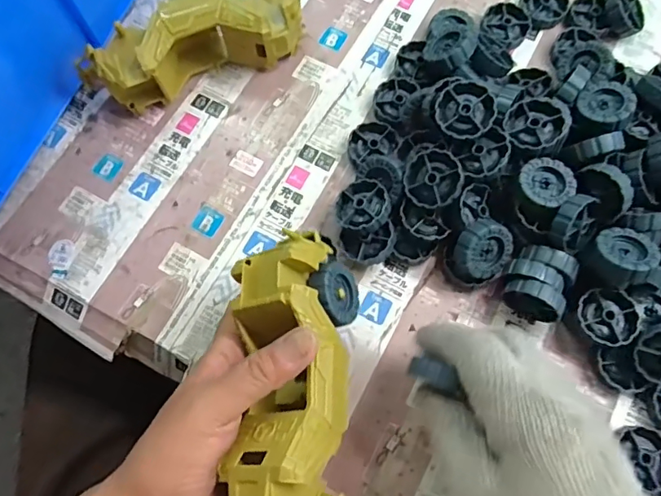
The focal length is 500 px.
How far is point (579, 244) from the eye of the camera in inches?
13.48

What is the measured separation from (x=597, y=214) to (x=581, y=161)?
0.126 ft

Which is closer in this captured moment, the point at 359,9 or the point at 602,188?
the point at 602,188

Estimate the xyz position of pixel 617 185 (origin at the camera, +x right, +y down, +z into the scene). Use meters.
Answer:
(0.183, -0.040, 0.326)

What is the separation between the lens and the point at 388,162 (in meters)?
0.360

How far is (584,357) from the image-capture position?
0.352 metres

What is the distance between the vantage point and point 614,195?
1.095ft

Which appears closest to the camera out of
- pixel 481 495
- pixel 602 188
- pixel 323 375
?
pixel 481 495

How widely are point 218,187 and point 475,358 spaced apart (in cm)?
23.2

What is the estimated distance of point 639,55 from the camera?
0.429 meters

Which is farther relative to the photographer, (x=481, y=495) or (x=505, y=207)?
(x=505, y=207)

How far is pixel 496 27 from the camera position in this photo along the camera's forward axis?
1.395 feet

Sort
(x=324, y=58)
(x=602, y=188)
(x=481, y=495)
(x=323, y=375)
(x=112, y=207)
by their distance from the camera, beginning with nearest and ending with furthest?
1. (x=481, y=495)
2. (x=323, y=375)
3. (x=602, y=188)
4. (x=112, y=207)
5. (x=324, y=58)

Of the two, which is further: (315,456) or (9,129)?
(9,129)

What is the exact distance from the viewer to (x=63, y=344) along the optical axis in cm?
46.2

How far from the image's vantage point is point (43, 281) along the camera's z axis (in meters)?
0.374

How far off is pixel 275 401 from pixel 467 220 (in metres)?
0.176

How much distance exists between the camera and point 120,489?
0.244 meters

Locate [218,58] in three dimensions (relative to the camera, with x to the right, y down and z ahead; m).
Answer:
(-0.094, -0.159, 0.423)

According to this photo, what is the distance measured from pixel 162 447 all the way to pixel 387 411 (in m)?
0.153

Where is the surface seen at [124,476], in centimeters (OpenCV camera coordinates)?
(-10.3, 11.4, 24.8)

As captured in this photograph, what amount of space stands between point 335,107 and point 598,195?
0.671 ft

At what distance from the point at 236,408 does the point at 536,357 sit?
159 millimetres
